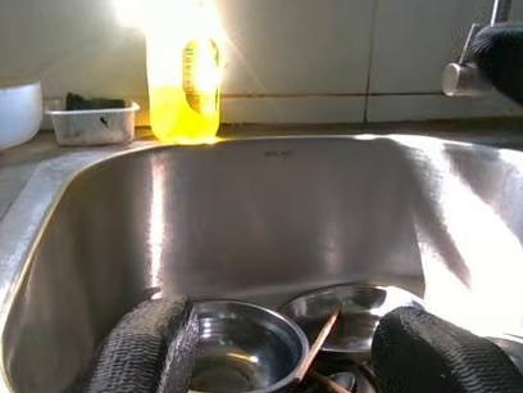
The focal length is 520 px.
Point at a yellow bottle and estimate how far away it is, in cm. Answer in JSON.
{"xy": [182, 45], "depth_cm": 50.4}
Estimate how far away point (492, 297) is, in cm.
54.6
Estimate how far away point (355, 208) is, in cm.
59.9
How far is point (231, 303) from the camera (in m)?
0.545
